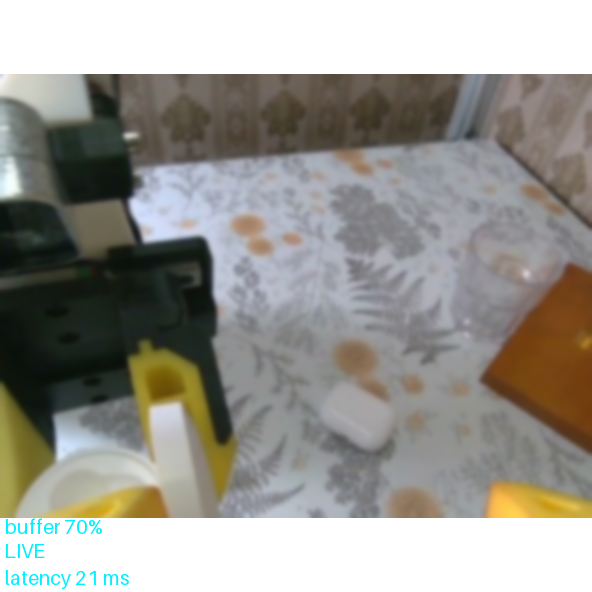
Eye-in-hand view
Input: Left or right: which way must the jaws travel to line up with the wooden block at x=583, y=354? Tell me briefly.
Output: I'd say right.
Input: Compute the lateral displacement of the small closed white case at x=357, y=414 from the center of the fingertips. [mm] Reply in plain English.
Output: For the small closed white case at x=357, y=414: 31 mm to the right.
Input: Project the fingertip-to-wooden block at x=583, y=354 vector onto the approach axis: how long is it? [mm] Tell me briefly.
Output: 320 mm more.
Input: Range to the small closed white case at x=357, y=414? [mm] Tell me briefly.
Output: About 373 mm from the camera.
